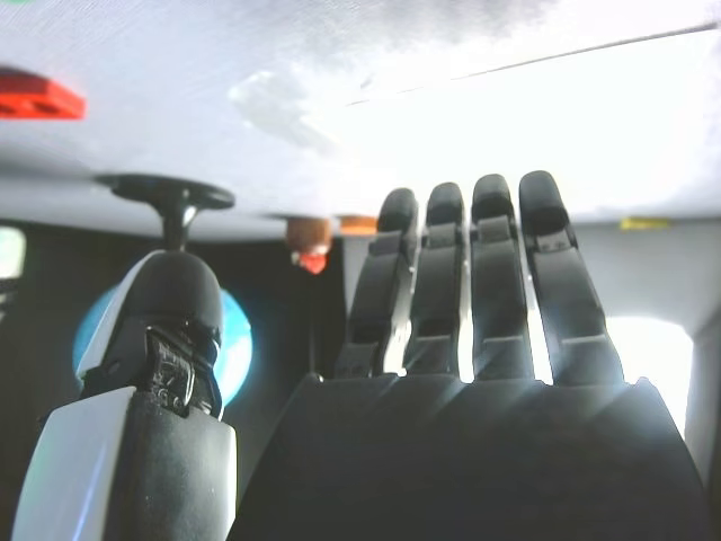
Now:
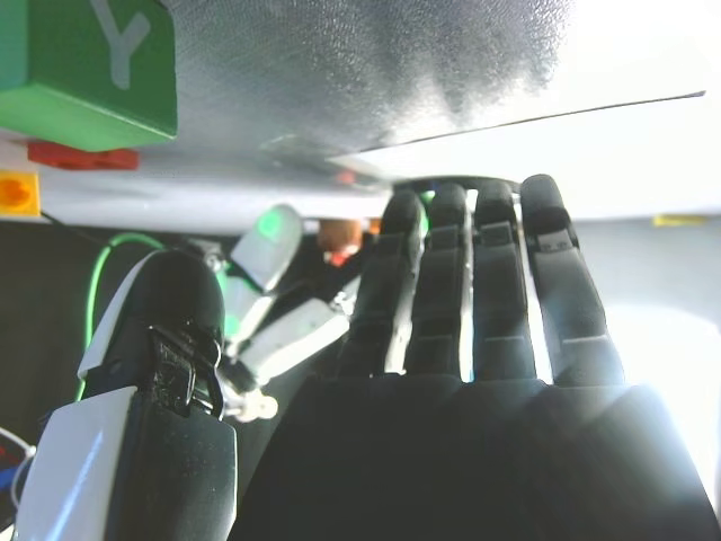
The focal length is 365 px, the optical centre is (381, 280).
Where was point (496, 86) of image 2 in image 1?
[504, 3]
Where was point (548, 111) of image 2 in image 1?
[551, 48]
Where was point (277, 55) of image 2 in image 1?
out of view
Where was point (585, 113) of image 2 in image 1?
[588, 55]
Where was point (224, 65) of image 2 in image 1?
out of view
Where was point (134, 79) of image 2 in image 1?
out of view
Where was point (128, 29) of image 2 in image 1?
out of view
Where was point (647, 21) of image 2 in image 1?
out of view
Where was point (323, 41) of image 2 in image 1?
out of view
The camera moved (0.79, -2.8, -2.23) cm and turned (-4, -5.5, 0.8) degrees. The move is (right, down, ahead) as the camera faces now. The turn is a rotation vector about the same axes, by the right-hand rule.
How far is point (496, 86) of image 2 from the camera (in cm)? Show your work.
In image 1: (504, 3)
Lens distortion: small
Without the rotation = (504, 3) rotated by (4, 5.5, -0.8) degrees = (549, -54)
Shift in y = -54 - 86 = -140 px
Pixels from centre = -54 - 280 = -334 px
Depth = (focal length * move down - pixels from centre * move ahead) / shift = (365 * (-2.8) - (-334) * (-2.23)) / (-140) = (-1022 - 744.82) / (-140) = -1766.82 / (-140) = 12.6 cm
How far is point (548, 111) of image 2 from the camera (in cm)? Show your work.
In image 1: (551, 48)
Lens distortion: small
Without the rotation = (551, 48) rotated by (4, 5.5, -0.8) degrees = (602, -6)
Shift in y = -6 - 111 = -117 px
Pixels from centre = -6 - 280 = -286 px
Depth = (focal length * move down - pixels from centre * move ahead) / shift = (365 * (-2.8) - (-286) * (-2.23)) / (-117) = (-1022 - 637.78) / (-117) = -1659.78 / (-117) = 14.2 cm
